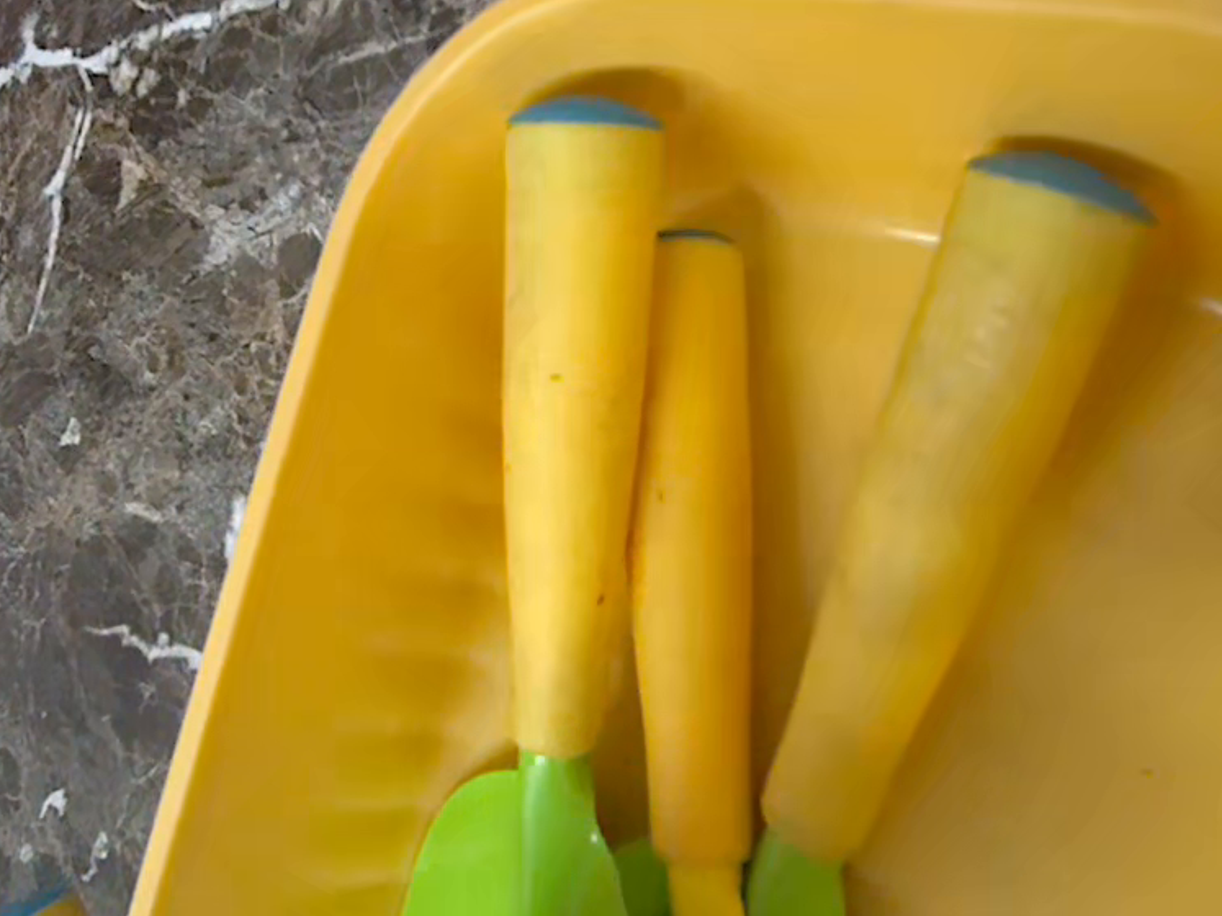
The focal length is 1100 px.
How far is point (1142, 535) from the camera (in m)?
0.164
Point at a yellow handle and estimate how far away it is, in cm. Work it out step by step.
Position in the image: (1041, 244)
Edges: (795, 845), (1072, 163)
Size in pixels = √((1072 - 795)² + (845 - 163)²) = 736 px
Real size ≈ 10.1 cm
Depth = focal length · real size / size in pixels = 1100 · 10.1 / 736 = 15.1 cm
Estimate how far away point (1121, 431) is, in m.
0.167
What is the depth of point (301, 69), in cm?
29.9
